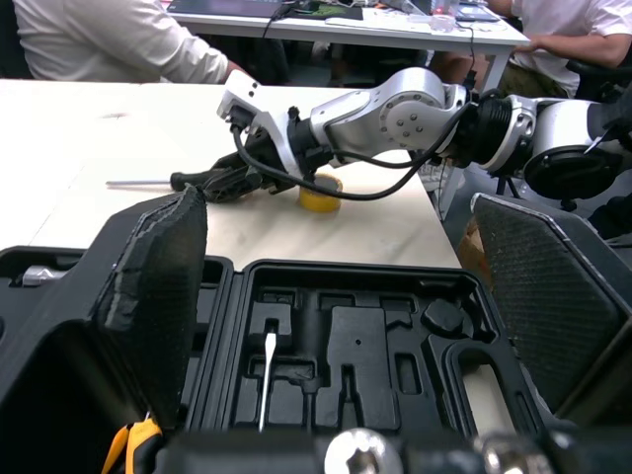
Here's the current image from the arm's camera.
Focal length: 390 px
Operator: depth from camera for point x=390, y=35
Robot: 41.3 inches
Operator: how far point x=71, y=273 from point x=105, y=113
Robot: 23.8 inches
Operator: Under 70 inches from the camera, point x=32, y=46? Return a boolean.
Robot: true
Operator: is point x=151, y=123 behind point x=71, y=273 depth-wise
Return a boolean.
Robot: true
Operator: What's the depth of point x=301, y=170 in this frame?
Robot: 14.0 inches
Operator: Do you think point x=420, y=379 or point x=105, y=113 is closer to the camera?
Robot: point x=420, y=379
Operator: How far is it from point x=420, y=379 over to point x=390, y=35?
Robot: 40.5 inches
